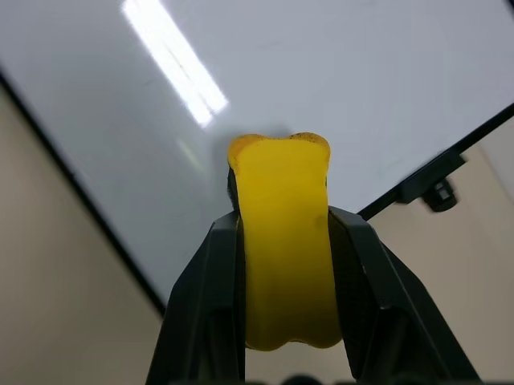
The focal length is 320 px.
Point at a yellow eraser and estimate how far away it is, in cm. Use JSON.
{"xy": [285, 249], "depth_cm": 8.7}
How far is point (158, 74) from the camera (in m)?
0.110
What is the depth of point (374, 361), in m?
0.067
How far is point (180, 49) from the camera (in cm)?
11.2
